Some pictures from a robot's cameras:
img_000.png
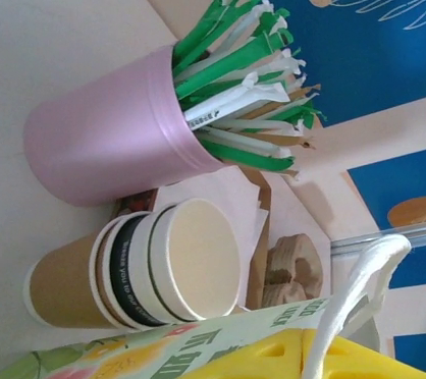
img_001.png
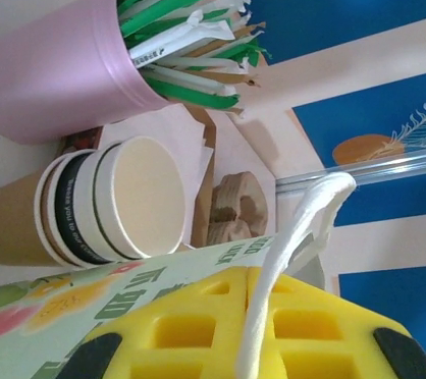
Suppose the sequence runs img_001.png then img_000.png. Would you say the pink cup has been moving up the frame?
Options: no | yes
no
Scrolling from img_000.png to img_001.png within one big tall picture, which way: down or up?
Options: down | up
down
